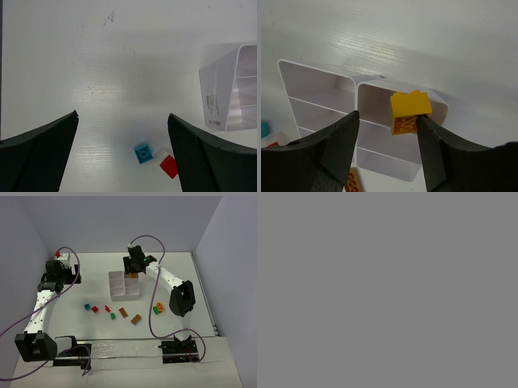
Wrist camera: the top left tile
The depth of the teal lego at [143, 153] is 339 mm.
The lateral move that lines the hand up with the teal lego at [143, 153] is 39 mm right.
